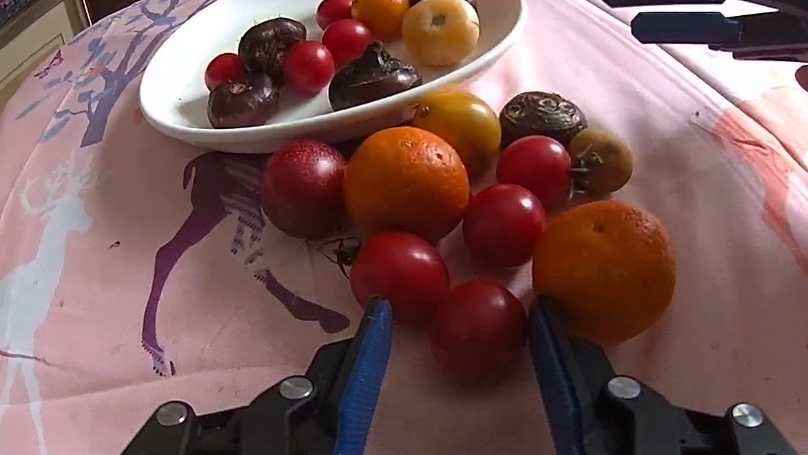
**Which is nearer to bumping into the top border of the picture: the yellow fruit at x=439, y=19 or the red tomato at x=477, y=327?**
The yellow fruit.

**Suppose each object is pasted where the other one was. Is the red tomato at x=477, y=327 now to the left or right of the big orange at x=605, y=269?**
Right.

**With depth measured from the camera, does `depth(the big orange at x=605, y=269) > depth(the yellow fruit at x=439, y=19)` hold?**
No.

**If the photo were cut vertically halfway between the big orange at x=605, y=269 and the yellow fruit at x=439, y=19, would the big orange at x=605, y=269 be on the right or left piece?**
Right.

